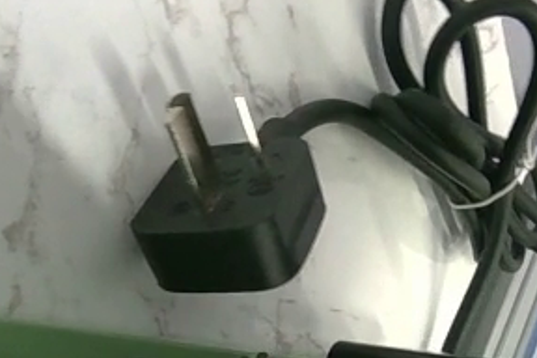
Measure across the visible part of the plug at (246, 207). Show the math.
True size ≈ 3.8 cm
Edge pixels: (160, 180), (318, 230)
Size in pixels = √((318 − 160)² + (230 − 180)²) = 166 px
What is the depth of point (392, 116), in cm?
22.6
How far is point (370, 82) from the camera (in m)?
0.238
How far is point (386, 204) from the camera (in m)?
0.262
